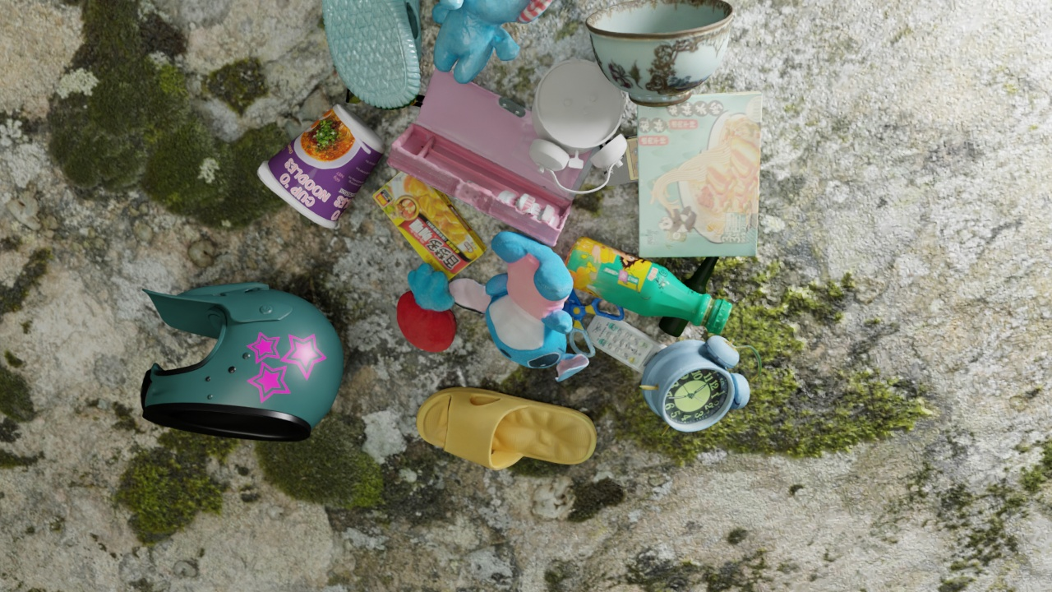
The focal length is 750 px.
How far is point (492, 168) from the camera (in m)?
0.870
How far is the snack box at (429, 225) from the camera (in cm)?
100.9
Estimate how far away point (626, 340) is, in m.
1.009
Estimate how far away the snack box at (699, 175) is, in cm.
91.2
